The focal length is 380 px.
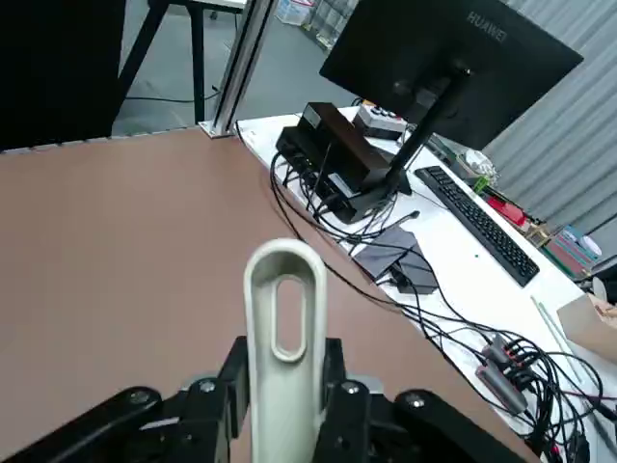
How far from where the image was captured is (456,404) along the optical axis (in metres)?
0.632

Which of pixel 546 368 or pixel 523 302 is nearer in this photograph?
pixel 546 368

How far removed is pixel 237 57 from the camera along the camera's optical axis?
0.709 metres

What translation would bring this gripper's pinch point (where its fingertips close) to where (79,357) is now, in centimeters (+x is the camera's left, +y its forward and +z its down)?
(25.8, 27.2, 8.9)

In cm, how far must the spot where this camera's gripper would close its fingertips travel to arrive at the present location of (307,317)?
2.4

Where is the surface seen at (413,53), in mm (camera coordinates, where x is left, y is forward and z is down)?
(-230, 832, -410)

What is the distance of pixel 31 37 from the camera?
0.609 m

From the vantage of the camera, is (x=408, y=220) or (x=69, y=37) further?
(x=408, y=220)

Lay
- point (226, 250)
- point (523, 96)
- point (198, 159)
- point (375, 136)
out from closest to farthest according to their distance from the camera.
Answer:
point (226, 250) < point (198, 159) < point (523, 96) < point (375, 136)

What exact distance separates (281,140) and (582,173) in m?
3.122

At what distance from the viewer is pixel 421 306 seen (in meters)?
0.756

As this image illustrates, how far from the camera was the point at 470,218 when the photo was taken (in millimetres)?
1072

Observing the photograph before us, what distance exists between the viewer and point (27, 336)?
0.419 metres

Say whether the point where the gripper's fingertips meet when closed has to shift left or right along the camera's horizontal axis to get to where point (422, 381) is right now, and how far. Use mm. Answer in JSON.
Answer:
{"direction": "right", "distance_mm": 199}

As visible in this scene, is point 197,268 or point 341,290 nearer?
point 197,268

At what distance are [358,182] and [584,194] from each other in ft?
10.156

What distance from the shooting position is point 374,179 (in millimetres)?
822

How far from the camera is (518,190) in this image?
11.008 feet

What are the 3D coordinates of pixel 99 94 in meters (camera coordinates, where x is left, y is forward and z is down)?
(0.439, 0.773, -0.298)

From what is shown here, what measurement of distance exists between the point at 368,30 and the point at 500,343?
70.8 cm

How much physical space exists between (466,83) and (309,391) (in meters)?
0.880

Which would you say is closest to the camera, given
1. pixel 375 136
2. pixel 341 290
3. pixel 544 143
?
pixel 341 290

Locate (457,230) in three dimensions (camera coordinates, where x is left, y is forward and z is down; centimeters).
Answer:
(-40.8, 103.4, -1.9)

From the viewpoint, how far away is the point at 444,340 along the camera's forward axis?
2.371 feet

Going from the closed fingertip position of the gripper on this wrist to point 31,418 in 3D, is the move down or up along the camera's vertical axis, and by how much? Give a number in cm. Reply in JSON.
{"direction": "down", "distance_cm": 13.3}

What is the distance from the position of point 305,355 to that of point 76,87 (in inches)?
31.87

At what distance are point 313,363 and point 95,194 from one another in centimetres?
56.9
